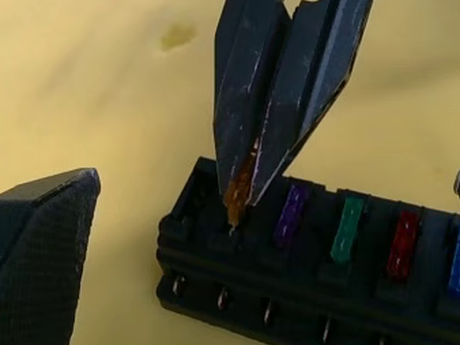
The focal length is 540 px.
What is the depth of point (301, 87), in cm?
12.8
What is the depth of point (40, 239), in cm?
7.5
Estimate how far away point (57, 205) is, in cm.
8.2
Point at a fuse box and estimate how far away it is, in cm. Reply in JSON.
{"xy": [358, 281], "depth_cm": 14.2}
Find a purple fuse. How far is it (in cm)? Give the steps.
Position in the image: (291, 212)
Edges: (279, 247), (302, 186)
Apparent size = √((302 − 279)² + (247 − 186)²) = 65 px
Physical size ≈ 1.9 cm
Depth = focal length × physical size / apparent size = 540 × 1.9 / 65 = 15.8 cm
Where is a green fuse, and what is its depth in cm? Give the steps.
Position in the image: (340, 252)
Edges: (338, 263), (355, 196)
Apparent size = √((355 − 338)² + (263 − 196)²) = 69 px
Physical size ≈ 2.0 cm
Depth = focal length × physical size / apparent size = 540 × 2.0 / 69 = 15.7 cm
